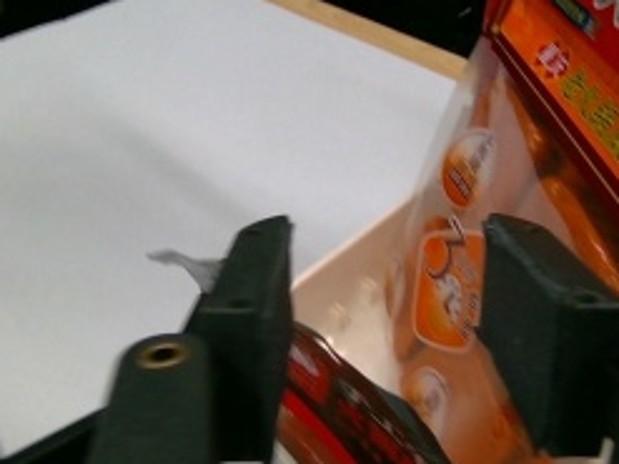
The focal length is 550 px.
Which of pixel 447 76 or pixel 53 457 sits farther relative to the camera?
pixel 447 76

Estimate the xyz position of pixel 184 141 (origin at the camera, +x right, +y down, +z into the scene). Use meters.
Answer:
(-0.099, -0.072, 0.439)

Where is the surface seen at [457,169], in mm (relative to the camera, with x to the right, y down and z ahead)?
(65, -27, 234)

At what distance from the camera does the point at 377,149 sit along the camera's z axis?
42.4 cm

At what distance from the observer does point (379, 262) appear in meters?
0.30

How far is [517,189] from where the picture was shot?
19.4cm

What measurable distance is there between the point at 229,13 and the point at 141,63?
0.13 m

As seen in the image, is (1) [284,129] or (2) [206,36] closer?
(1) [284,129]

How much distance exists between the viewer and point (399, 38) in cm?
58.2

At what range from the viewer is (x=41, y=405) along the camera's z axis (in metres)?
0.28

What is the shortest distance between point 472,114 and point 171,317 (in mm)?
200

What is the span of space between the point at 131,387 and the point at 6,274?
0.33 meters

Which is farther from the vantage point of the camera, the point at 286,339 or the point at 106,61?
the point at 106,61

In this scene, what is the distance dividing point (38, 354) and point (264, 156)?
8.05 inches

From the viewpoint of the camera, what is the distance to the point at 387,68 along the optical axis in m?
0.51

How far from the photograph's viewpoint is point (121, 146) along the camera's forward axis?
1.430ft

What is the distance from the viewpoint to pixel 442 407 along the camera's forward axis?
215 mm
